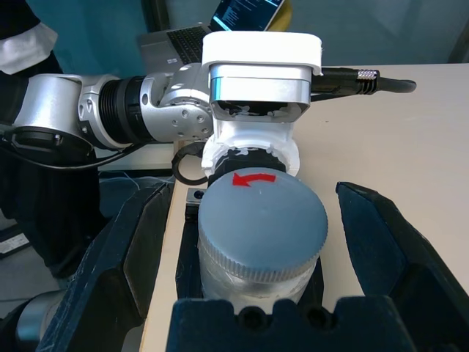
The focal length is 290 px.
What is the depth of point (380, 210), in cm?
9.4
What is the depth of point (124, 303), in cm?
8.1
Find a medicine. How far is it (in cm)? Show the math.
Pixel: (262, 220)
Edges: (199, 240), (325, 240)
Apparent size = 325 - 199 = 126 px
Actual size ≈ 4.6 cm
Distance = focal length × actual size / apparent size = 290 × 4.6 / 126 = 10.6 cm
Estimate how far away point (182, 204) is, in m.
0.358
